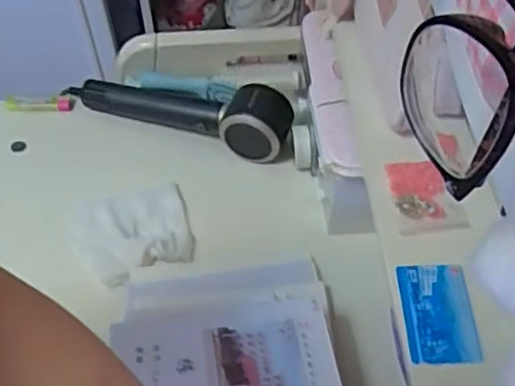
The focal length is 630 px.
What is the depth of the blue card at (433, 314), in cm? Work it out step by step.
Edges: (429, 264), (447, 364)
Real size ≈ 7.9 cm
Apparent size = sqrt((447 - 429)^2 + (364 - 264)^2) = 102 px
Depth = focal length * real size / apparent size = 630 * 7.9 / 102 = 48.8 cm
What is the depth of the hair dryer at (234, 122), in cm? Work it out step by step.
Edges: (68, 87), (279, 156)
Real size ≈ 27.7 cm
Apparent size = sqrt((279 - 68)^2 + (156 - 87)^2) = 222 px
Depth = focal length * real size / apparent size = 630 * 27.7 / 222 = 78.6 cm
